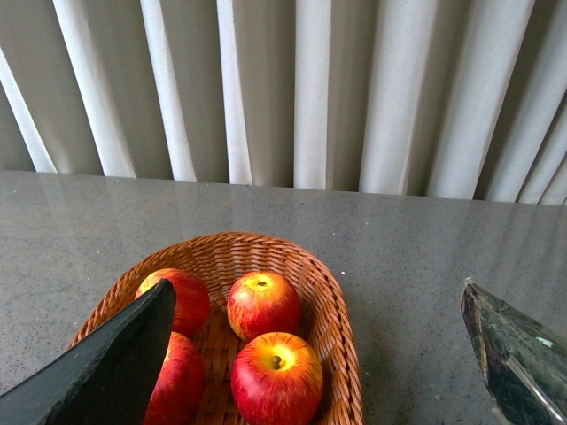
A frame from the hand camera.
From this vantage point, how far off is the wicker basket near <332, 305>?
329 millimetres
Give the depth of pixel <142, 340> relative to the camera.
80 millimetres
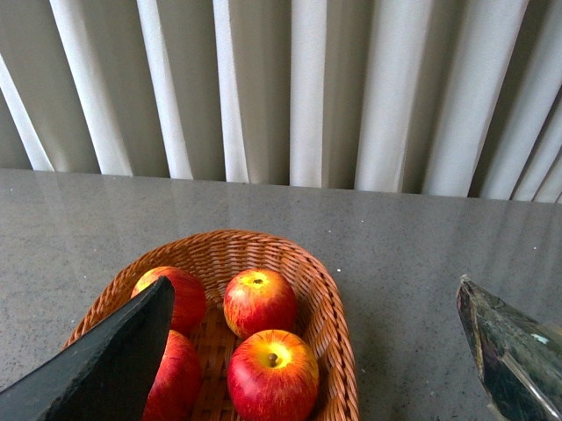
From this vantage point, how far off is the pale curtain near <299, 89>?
575 millimetres
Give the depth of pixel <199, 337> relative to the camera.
361 millimetres
